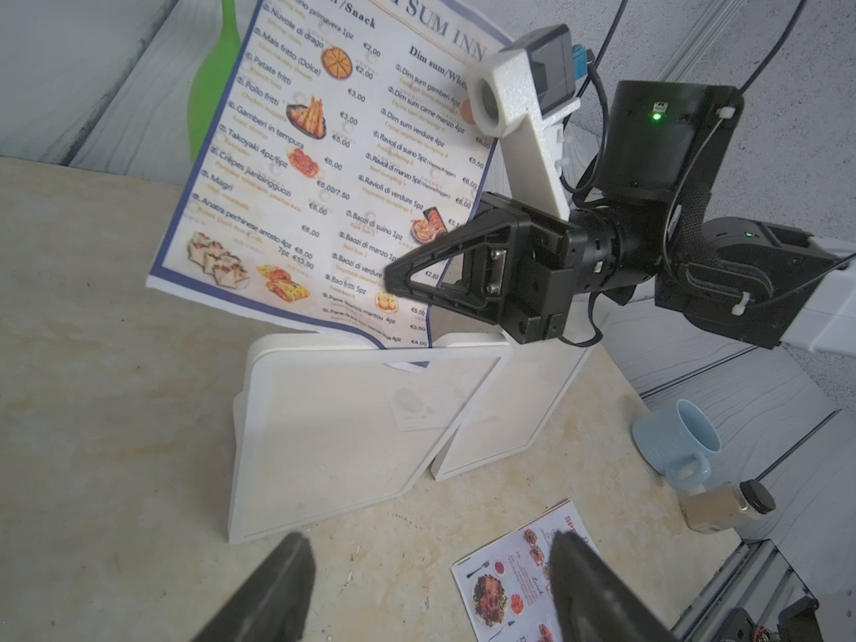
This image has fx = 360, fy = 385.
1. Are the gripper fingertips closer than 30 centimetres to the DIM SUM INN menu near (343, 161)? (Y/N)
Y
